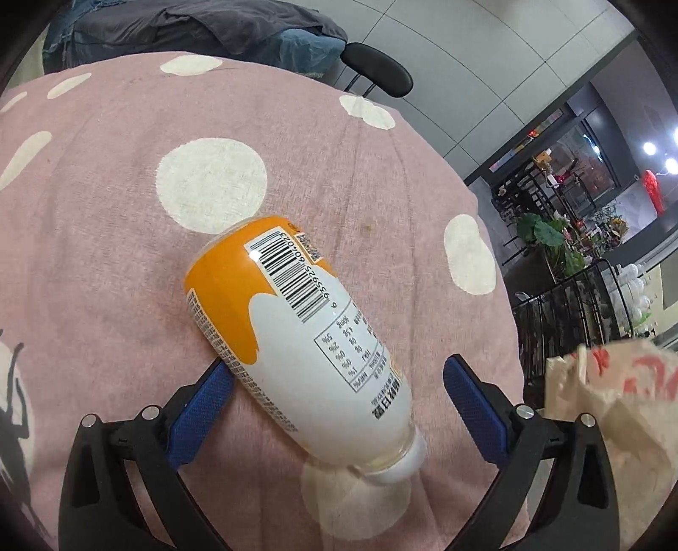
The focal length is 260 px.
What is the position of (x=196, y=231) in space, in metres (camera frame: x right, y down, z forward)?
(-0.072, -0.027, 0.115)

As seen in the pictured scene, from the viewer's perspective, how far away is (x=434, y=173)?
0.22 metres

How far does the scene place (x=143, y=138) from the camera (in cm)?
11.0

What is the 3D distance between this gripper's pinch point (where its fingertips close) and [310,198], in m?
0.09

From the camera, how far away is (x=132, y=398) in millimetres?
75

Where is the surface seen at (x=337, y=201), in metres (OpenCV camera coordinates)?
(-0.002, -0.054, 0.161)

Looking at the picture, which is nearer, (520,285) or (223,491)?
(223,491)

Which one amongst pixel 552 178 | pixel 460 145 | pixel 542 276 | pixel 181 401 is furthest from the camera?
pixel 552 178

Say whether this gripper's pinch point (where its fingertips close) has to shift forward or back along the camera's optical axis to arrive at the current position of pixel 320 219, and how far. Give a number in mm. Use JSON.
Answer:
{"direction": "forward", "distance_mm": 23}

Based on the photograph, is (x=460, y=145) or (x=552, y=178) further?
(x=552, y=178)

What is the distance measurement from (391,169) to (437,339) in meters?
0.13

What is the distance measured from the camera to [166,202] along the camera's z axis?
0.11m

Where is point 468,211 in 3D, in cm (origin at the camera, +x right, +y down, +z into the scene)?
(11.9, -6.8, 21.3)

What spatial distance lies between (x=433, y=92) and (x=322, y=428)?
1.16 meters

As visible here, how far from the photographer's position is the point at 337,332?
86 mm

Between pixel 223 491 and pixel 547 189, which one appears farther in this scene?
pixel 547 189

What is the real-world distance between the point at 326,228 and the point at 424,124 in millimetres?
1065

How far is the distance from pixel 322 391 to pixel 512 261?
3033 millimetres

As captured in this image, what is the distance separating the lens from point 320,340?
8.3 cm

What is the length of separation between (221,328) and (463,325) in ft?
0.51

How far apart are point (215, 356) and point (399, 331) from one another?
10.9 cm

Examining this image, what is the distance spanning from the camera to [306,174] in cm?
15.7

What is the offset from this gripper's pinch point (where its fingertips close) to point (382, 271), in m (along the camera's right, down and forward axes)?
(0.027, -0.043, 0.033)

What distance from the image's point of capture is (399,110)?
0.91 meters

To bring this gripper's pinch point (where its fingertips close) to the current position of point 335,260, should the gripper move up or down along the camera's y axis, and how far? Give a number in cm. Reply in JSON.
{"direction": "up", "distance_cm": 4.9}

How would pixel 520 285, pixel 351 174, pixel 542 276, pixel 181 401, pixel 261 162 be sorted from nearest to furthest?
pixel 181 401 < pixel 261 162 < pixel 351 174 < pixel 542 276 < pixel 520 285

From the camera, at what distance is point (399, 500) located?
0.356ft
